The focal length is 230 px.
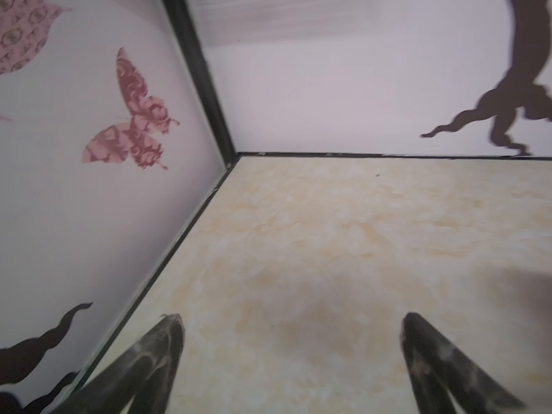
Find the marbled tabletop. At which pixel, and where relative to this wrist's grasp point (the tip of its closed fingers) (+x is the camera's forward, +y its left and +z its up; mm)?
(330, 215), offset (299, -91, 35)

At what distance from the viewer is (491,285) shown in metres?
0.264

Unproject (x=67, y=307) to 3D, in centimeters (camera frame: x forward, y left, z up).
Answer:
(33.3, 27.9, -12.5)

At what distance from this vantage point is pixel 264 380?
0.254 meters

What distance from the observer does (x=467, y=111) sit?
0.411 m

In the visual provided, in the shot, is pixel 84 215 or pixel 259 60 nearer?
pixel 84 215

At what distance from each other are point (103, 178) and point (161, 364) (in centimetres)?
36.1

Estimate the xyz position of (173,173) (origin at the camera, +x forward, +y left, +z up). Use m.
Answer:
(0.479, 0.207, 0.064)

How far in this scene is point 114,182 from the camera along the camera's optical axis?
0.376m

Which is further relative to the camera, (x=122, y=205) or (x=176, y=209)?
(x=176, y=209)

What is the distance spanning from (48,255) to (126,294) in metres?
0.127

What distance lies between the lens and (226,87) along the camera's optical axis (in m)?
0.530

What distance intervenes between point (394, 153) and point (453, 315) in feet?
1.098

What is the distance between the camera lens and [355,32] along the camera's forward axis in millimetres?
394

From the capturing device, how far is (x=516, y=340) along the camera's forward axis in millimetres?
226

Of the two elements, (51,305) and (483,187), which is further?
(483,187)

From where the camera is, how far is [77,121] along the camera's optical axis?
1.067 ft

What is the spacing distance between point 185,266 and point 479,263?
41.7 centimetres
